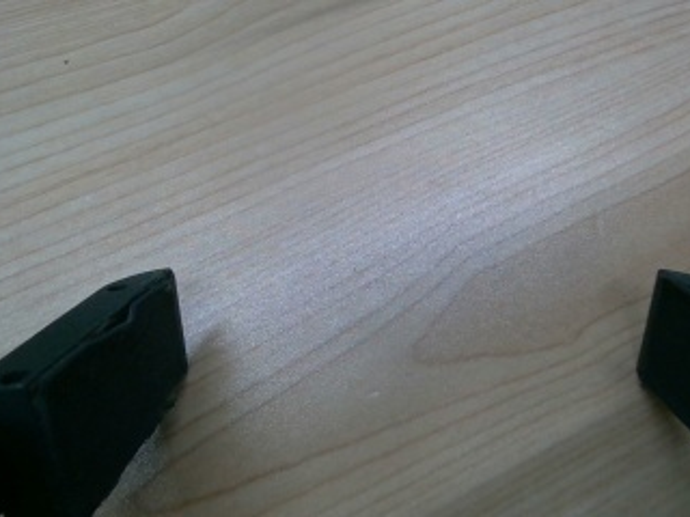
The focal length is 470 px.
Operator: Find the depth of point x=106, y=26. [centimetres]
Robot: 14.7
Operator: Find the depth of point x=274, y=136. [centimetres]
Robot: 12.5
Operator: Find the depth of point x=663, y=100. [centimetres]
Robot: 12.7
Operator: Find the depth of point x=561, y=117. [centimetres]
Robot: 12.5
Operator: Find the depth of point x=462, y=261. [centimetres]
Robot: 10.7
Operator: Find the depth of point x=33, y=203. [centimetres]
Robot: 11.8
